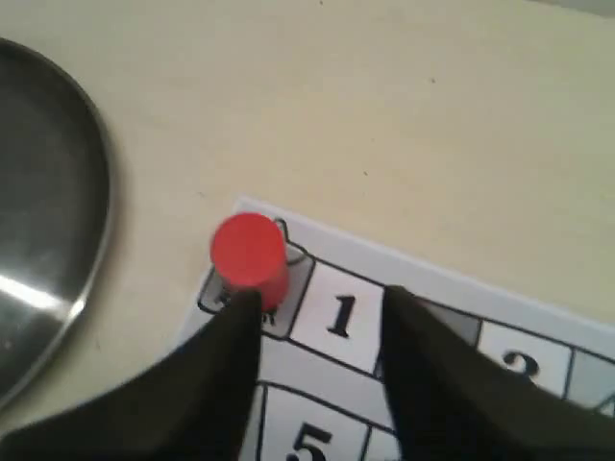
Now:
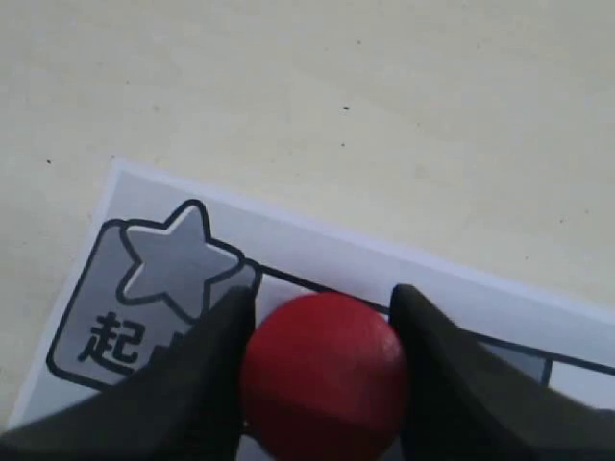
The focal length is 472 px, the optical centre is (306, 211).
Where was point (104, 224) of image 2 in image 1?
hidden
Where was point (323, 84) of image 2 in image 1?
[355, 161]
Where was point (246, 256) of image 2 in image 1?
[308, 252]
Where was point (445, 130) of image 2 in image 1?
[424, 188]
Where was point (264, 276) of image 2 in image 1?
[317, 263]
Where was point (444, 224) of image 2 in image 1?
[422, 239]
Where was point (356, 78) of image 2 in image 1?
[374, 159]
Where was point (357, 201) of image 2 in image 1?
[373, 224]
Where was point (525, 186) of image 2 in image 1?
[469, 221]
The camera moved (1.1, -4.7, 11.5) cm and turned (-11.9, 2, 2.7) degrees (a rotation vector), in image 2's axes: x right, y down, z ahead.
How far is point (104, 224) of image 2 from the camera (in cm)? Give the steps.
In image 1: hidden, so can't triangulate
Estimated depth: about 15.2 cm
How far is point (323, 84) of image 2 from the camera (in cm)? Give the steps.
In image 1: (355, 161)
Lens distortion: small
Corrected for the turn = (355, 161) rotated by (11.9, -2, -2.7) degrees = (335, 56)
Shift in y = 56 - 84 = -28 px
Pixels from centre = 56 - 211 = -155 px
Depth = (focal length * move down - pixels from centre * move ahead) / shift = (472 * (-4.7) - (-155) * 11.5) / (-28) = (-2218.4 - (-1782.5)) / (-28) = -435.9 / (-28) = 15.6 cm
